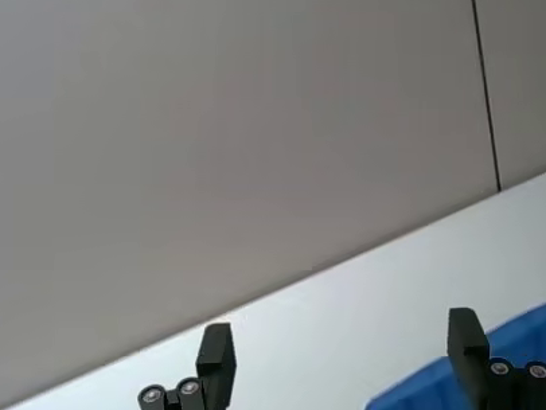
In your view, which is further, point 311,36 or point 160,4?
point 311,36

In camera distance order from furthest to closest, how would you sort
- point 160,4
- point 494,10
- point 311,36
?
point 494,10 → point 311,36 → point 160,4

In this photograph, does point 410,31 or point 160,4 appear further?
point 410,31

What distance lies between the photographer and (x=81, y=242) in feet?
1.651

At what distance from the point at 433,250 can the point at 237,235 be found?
0.202 meters

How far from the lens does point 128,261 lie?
20.58 inches

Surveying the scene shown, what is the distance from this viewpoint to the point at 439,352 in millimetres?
434

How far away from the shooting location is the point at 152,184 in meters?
0.501

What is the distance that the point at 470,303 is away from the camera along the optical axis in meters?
0.467

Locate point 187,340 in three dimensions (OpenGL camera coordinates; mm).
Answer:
(-82, -130, -535)

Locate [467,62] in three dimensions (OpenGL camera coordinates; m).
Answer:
(0.206, 0.151, -0.537)

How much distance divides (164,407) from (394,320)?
357 mm

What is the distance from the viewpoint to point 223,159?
51.0cm

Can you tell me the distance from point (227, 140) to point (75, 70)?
144 millimetres

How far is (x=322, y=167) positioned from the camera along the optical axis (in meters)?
0.540

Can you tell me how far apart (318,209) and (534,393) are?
41.8cm

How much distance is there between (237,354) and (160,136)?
21.0 cm

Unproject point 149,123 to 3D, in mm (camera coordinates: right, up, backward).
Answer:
(-109, 74, -478)

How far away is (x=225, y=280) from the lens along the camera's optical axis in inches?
21.95

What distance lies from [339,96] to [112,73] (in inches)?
8.35

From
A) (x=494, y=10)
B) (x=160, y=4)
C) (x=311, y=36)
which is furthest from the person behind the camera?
(x=494, y=10)

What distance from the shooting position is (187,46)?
1.512 ft

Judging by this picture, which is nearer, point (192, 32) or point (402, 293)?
point (192, 32)
